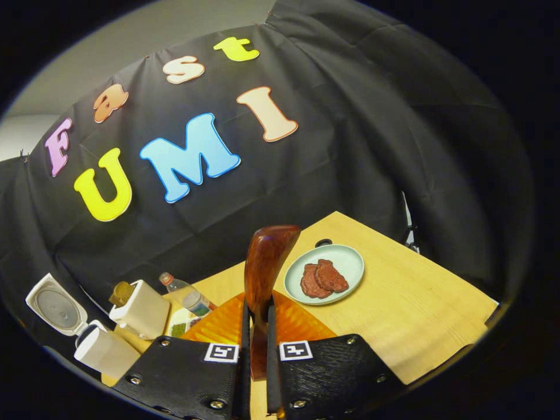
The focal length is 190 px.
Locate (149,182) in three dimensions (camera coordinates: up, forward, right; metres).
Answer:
(0.132, 0.644, -0.536)

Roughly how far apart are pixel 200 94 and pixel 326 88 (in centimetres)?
56.3

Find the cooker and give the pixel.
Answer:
(102, 350)

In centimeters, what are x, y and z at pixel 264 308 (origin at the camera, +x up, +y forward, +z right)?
(-7.2, 10.7, -0.8)

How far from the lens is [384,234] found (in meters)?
0.78

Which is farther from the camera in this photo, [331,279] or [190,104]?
[190,104]

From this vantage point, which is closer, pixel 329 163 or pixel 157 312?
pixel 157 312

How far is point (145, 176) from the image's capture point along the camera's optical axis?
0.63 meters

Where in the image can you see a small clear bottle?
(185, 294)

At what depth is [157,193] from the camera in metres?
0.67

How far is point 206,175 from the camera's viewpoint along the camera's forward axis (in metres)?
0.71

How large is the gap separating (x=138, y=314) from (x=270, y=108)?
996 millimetres

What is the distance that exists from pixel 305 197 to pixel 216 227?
40.1cm

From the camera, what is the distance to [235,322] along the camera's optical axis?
9.0cm

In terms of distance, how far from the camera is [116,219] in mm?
607

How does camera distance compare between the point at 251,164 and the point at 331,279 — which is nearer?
the point at 331,279

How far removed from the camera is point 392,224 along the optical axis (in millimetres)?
763

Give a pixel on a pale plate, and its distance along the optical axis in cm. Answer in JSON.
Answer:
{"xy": [342, 262], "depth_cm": 44.4}

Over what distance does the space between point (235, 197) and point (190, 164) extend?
24.4 cm

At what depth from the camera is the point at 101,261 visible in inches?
23.00

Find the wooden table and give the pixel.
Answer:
[424, 315]
